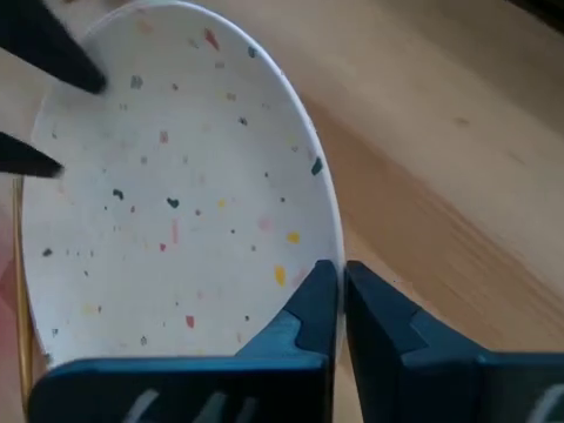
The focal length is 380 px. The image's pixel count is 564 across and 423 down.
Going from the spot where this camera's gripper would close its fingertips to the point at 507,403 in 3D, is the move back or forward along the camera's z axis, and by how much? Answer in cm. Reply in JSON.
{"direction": "back", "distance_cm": 7.4}

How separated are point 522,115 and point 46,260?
19.6 centimetres

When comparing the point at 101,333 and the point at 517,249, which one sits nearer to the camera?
the point at 517,249

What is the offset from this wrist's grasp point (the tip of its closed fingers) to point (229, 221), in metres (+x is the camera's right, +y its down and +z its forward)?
(-0.035, -0.015, 0.029)

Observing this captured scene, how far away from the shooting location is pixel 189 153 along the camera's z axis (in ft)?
0.466

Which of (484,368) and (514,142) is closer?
(484,368)

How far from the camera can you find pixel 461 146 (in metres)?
0.133

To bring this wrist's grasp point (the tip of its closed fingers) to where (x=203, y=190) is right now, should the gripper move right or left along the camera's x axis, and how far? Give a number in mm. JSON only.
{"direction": "left", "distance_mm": 45}

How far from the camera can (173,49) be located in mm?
130

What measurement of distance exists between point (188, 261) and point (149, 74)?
2.77 inches

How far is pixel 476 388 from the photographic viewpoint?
3.7cm

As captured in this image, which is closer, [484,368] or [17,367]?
[484,368]

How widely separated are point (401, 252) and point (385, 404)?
8.4cm

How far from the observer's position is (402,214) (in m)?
0.142

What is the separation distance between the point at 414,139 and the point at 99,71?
0.122 m

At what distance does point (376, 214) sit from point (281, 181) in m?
0.046

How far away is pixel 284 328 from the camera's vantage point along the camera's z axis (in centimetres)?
6.7

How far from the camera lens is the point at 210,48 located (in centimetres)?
12.2

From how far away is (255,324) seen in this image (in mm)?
132

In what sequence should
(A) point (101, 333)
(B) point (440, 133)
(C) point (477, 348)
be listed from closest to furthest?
(C) point (477, 348) → (B) point (440, 133) → (A) point (101, 333)

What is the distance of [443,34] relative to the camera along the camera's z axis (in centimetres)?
13.4

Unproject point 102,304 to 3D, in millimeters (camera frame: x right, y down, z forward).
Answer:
(-75, 39, 163)

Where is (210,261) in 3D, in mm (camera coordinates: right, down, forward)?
(-26, 19, 144)

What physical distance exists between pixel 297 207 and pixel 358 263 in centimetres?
2.7

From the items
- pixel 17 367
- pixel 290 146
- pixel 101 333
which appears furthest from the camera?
pixel 17 367

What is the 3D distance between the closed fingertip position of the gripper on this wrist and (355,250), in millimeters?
43

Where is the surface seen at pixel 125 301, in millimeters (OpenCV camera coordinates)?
(-64, 37, 160)
